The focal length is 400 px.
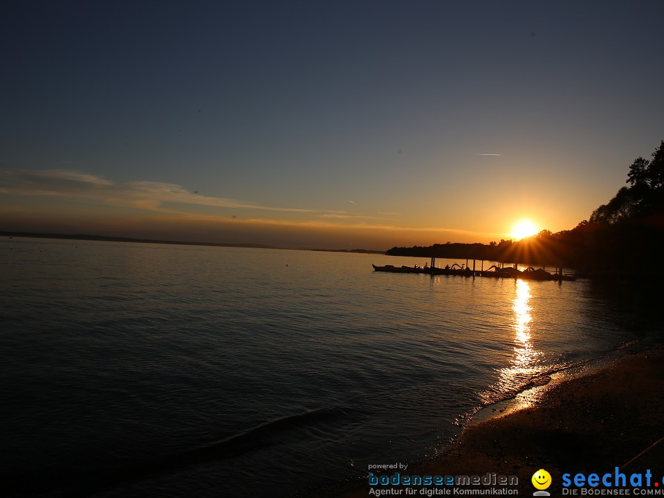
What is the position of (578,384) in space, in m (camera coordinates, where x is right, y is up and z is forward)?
(7.98, -4.39, 13.27)

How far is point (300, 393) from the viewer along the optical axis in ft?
39.7

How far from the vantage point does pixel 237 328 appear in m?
21.6

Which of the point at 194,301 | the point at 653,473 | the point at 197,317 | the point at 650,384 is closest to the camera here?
the point at 653,473

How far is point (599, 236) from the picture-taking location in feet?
240

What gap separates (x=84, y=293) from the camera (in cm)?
3239

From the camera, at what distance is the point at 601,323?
93.9 feet

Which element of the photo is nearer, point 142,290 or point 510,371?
point 510,371

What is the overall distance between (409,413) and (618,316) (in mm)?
29246

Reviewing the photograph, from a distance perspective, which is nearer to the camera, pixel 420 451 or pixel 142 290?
pixel 420 451

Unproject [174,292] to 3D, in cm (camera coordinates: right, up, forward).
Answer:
(-1464, -403, 3674)

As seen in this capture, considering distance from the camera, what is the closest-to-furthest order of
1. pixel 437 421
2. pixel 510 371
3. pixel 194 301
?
pixel 437 421
pixel 510 371
pixel 194 301

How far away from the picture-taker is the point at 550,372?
15.5 meters

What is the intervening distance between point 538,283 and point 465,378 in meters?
71.6

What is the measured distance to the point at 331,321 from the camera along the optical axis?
25.5m

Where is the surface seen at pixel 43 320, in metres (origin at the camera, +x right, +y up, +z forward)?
(-15.66, -3.90, 21.25)

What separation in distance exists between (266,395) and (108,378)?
17.8ft

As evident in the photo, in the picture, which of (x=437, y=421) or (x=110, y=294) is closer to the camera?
(x=437, y=421)

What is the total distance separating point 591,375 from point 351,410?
30.9 ft

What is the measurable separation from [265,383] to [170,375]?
129 inches

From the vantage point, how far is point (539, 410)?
10.7m

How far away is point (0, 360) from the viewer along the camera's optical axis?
14.2 meters

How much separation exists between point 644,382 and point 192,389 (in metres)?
14.1
